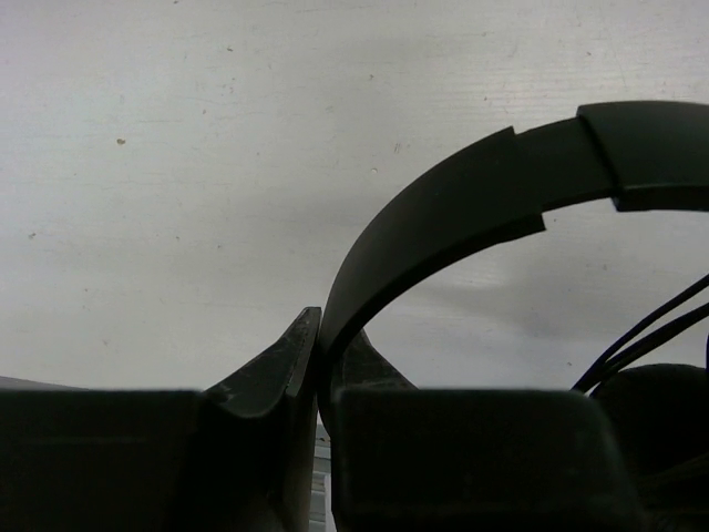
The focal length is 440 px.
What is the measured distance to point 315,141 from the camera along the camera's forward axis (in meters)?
0.281

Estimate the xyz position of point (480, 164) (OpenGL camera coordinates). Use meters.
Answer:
(0.024, 0.019, -0.076)

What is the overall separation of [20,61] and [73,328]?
20.9 cm

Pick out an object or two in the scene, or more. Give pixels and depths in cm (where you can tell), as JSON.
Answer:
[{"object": "earcup", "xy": [654, 405]}, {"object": "cable strands", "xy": [654, 340]}, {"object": "thin black headband", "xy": [465, 200], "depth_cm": 7.4}]

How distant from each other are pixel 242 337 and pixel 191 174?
0.125 m

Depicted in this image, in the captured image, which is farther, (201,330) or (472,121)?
(201,330)

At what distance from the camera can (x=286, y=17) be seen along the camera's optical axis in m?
0.267

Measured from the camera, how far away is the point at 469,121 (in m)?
0.258

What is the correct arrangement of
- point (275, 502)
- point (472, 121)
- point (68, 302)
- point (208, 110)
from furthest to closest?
point (68, 302), point (208, 110), point (472, 121), point (275, 502)

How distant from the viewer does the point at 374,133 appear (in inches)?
10.69

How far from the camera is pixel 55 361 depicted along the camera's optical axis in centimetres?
38.0

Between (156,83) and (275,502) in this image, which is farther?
(156,83)

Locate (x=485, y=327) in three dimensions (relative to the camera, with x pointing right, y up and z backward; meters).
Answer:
(0.092, -0.037, -0.285)

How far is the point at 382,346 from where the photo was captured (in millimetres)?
305

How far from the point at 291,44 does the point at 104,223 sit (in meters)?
0.195

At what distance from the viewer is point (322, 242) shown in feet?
0.972

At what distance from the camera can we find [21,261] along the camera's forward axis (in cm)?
36.1

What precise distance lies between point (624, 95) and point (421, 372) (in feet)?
0.676
